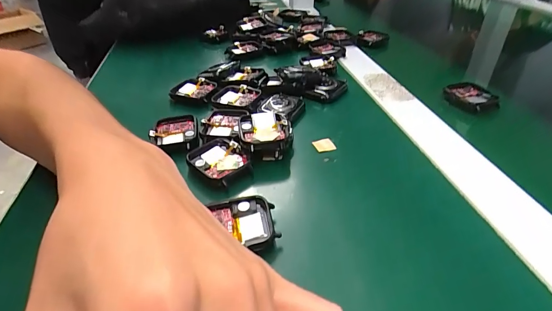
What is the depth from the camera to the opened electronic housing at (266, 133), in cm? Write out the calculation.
Edge pixels: (239, 136), (293, 136)
True size parallel to the image plane ≈ 4.2 cm
Apparent size = 293 - 239 = 54 px
Focal length ≈ 330 px
Distance = focal length × true size / apparent size = 330 × 4.2 / 54 = 25.7 cm
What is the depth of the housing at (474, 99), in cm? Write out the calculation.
Edge pixels: (449, 84), (497, 108)
True size parallel to the image plane ≈ 5.2 cm
Apparent size = √((497 - 449)² + (108 - 84)²) = 54 px
Distance = focal length × true size / apparent size = 330 × 5.2 / 54 = 31.8 cm
